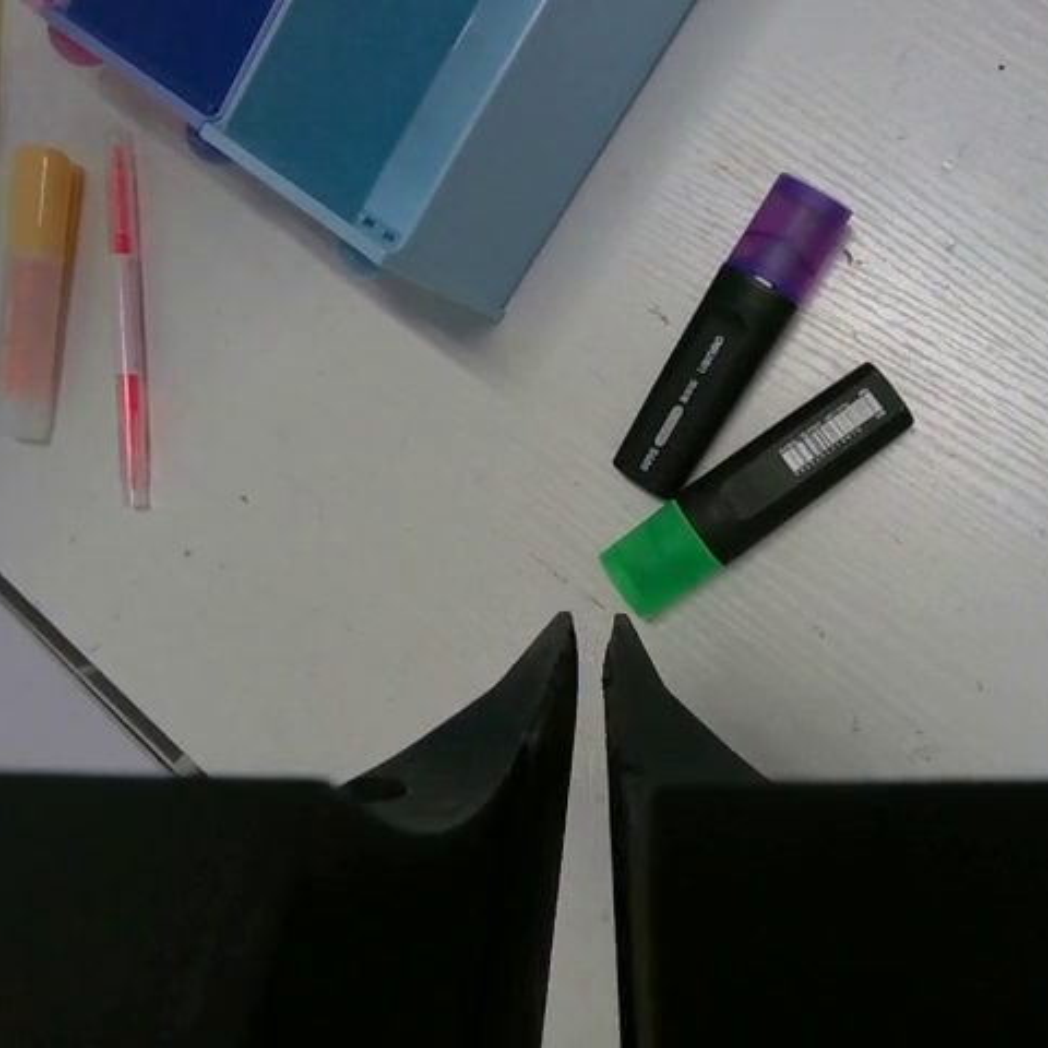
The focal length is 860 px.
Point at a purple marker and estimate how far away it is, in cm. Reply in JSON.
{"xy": [725, 372], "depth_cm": 26.4}
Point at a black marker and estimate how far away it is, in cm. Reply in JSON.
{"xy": [769, 485], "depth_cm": 26.1}
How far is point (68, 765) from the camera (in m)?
0.360
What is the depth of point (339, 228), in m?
0.232
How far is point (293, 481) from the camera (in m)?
0.326
